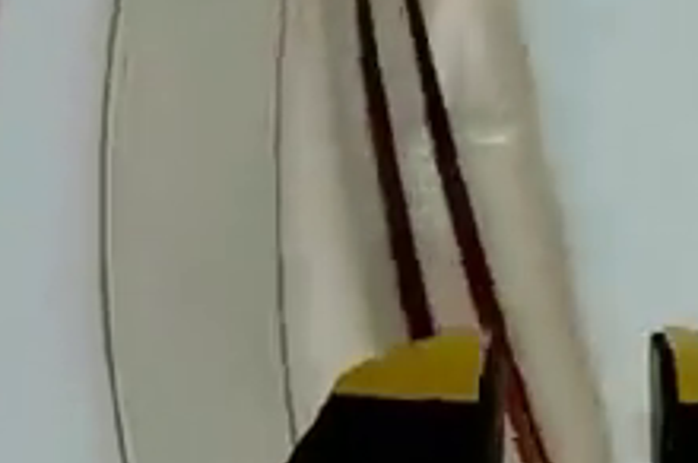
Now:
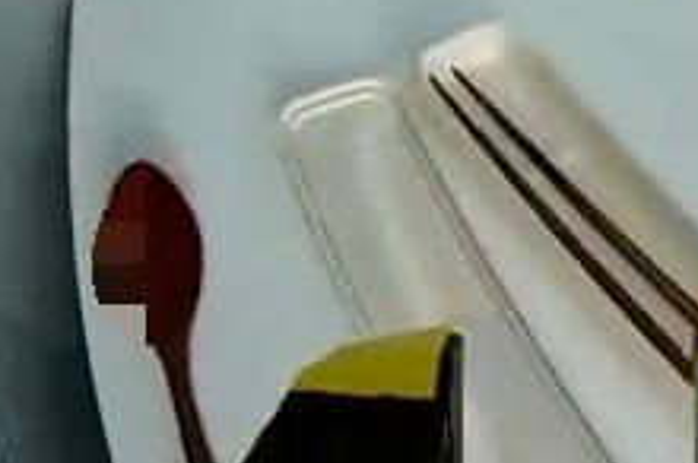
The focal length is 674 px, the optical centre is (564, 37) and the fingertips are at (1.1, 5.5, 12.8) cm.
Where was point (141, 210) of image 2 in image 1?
out of view
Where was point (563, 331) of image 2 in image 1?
[327, 310]
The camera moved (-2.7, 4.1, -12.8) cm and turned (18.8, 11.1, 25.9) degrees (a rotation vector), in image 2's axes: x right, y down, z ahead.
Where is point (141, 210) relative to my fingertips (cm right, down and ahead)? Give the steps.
Same point in image 1: out of view, so can't triangulate
Depth by eye ≈ 20.6 cm
Right of the camera ≈ -15.6 cm
Down from the camera ≈ 6.4 cm
From the fingertips = (right, down, depth) - fingertips = (-15.6, 6.4, 20.6) - (1.1, 5.5, 12.8) = (-16.7, 0.9, 7.8) cm
Would closing now pinch that exact spot? no
